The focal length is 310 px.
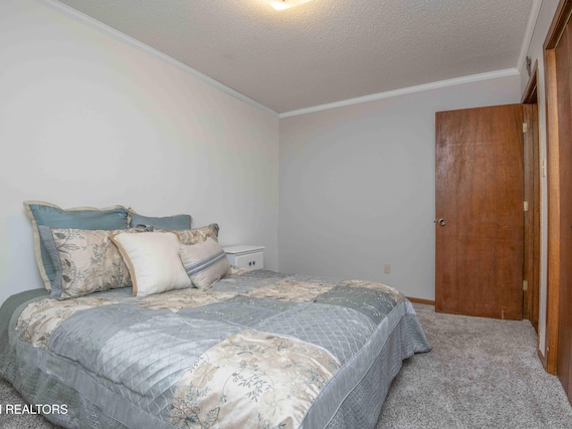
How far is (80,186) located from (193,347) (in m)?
1.83

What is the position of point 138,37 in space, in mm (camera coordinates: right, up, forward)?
(-1225, 1472, 2654)

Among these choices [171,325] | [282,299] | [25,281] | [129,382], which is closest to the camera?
[129,382]

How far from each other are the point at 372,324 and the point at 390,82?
9.34ft

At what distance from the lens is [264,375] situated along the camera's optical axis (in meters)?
0.95

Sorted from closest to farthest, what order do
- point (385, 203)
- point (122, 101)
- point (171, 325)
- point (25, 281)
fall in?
point (171, 325)
point (25, 281)
point (122, 101)
point (385, 203)

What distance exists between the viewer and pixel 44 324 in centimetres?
158

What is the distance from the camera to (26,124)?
2115 millimetres

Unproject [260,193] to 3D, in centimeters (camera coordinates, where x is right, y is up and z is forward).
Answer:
(-33, 28, 422)

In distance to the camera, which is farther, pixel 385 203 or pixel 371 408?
pixel 385 203

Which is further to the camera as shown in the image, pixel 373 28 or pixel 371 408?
pixel 373 28

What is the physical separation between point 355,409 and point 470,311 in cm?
241

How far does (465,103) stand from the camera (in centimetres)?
329

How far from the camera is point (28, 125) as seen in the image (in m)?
2.12

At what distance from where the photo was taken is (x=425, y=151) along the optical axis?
11.4 feet

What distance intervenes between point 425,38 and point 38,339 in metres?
3.27

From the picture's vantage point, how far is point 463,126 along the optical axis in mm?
3082

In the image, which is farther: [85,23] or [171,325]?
[85,23]

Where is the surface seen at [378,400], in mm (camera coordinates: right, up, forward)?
(427, -855, 1421)

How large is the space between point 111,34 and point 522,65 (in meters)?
3.63

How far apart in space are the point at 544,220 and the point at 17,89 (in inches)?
140

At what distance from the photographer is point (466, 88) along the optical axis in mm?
3274

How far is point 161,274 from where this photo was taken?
2.00 metres
